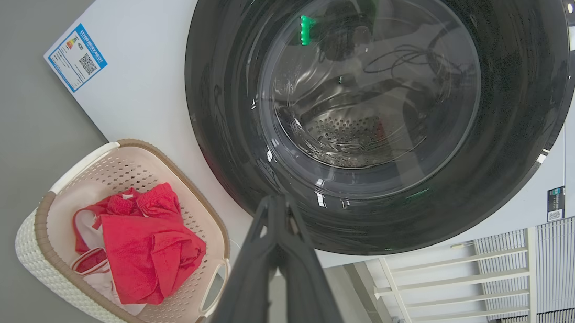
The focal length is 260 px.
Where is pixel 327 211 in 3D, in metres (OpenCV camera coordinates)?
(0.061, 0.078, 0.398)

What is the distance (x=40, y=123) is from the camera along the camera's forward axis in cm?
36.5

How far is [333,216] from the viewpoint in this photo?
15.67 inches

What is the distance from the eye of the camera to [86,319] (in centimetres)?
34.2

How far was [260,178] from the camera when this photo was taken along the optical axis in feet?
1.257

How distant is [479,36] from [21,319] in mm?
608

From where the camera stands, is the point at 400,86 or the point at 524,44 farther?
the point at 400,86

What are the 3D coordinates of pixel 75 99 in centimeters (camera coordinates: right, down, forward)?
(-34.9, -10.2, 40.5)

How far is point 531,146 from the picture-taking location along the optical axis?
0.284 metres

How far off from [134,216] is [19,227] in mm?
142

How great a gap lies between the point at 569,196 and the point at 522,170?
0.141 m

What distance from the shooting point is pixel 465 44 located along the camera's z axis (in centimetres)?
27.2

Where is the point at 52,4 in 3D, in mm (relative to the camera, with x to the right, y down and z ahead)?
(-413, -275, 414)

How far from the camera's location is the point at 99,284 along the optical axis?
337 millimetres

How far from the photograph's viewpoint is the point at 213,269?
0.445 metres

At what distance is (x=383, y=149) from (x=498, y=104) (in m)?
0.142

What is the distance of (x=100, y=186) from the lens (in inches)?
16.13

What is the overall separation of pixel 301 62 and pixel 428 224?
0.287 meters

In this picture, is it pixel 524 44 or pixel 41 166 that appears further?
pixel 41 166

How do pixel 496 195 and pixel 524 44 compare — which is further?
pixel 496 195

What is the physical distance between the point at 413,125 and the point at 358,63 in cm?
11.2
